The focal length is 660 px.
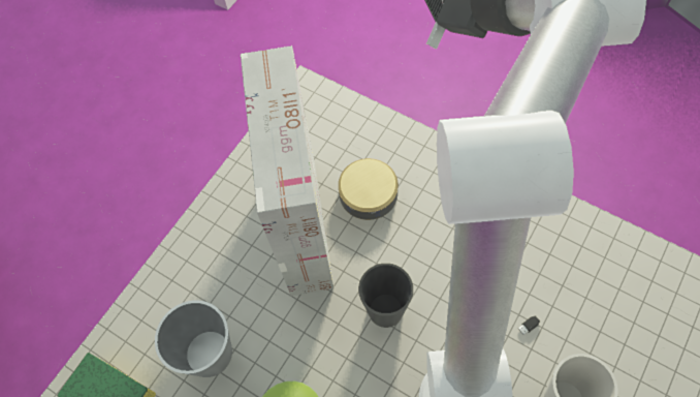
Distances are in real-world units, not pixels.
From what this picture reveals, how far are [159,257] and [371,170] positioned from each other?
0.32 m

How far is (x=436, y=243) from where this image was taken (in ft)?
3.00

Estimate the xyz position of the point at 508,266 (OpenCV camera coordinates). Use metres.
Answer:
(0.121, 0.052, 0.504)

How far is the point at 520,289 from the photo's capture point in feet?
2.89

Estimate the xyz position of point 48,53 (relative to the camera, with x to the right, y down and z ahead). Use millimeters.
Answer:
(-926, -445, 2017)

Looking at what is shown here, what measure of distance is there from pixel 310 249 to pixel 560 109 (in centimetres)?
36.9

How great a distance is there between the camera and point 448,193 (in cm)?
44.6

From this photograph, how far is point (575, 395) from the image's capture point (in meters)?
0.81

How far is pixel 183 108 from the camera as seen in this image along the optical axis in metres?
1.90

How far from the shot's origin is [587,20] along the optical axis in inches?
20.74

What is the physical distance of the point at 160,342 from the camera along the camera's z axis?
790 mm

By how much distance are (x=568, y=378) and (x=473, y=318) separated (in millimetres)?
320

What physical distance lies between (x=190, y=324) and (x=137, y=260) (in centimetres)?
92.3

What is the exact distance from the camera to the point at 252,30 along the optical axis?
201.9 cm
